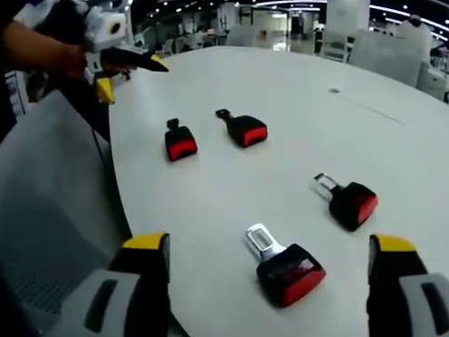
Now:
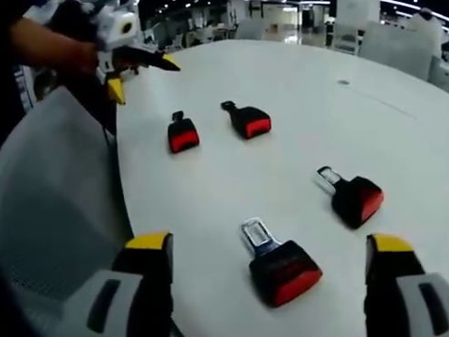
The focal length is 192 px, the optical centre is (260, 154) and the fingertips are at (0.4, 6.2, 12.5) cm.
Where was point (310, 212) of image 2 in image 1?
[309, 218]
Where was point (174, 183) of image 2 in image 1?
[173, 191]
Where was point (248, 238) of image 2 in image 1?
[253, 244]
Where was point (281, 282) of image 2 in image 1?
[288, 283]
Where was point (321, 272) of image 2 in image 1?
[325, 272]
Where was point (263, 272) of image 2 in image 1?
[270, 274]
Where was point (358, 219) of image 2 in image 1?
[354, 223]
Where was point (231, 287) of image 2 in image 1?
[237, 291]
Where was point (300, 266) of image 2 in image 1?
[304, 268]
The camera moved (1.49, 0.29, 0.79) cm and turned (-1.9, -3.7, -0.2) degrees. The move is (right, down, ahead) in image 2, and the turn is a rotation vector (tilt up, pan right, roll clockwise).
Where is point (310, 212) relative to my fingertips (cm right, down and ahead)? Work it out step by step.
In image 1: (309, 218)
Lens distortion: small
With the camera's turn undone = (309, 218) rotated by (1.9, 3.7, 0.2) degrees = (322, 212)
Disparity in x = 322 - 310 = 12 px
Pixels from centre = 322 - 260 = 62 px
Depth = (focal length × move right - pixels from centre × move ahead) / disparity = (192 × 1.49 - 62 × 0.79) / 12 = (286.08 - 48.98) / 12 = 237.1 / 12 = 19.8 cm
Right of the camera ≈ 5.6 cm
Down from the camera ≈ 6.4 cm
Offset = (right, down, depth) - fingertips = (5.6, 6.4, 19.8) - (0.4, 6.2, 12.5) = (5.2, 0.2, 7.3) cm
Between the fingers? no
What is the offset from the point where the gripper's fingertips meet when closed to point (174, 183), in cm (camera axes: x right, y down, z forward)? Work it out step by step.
In image 1: (173, 191)
Lens distortion: small
With the camera's turn undone = (173, 191) rotated by (1.9, 3.7, 0.2) degrees = (188, 183)
Disparity in x = 188 - 174 = 14 px
Pixels from centre = 188 - 260 = -72 px
Depth = (focal length × move right - pixels from centre × move ahead) / disparity = (192 × 1.49 - (-72) × 0.79) / 14 = (286.08 - (-56.88)) / 14 = 342.96 / 14 = 24.5 cm
Right of the camera ≈ -11.9 cm
Down from the camera ≈ 4.0 cm
Offset = (right, down, depth) - fingertips = (-11.9, 4.0, 24.5) - (0.4, 6.2, 12.5) = (-12.3, -2.2, 12.0) cm
Between the fingers? no
